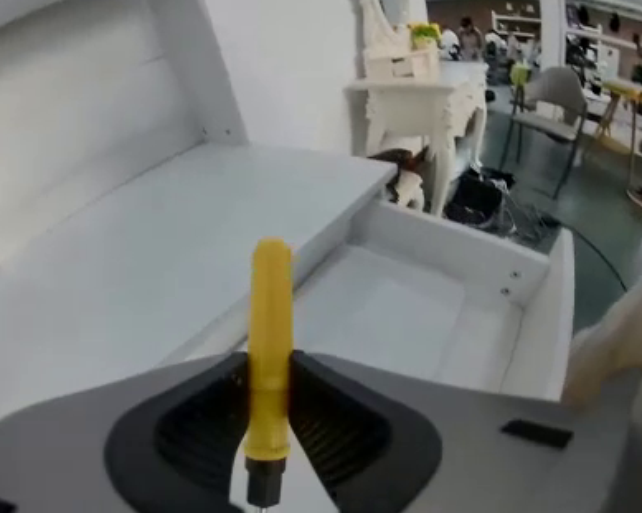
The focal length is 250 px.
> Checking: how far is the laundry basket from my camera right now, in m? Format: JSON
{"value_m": null}
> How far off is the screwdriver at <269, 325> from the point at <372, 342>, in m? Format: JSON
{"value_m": 0.212}
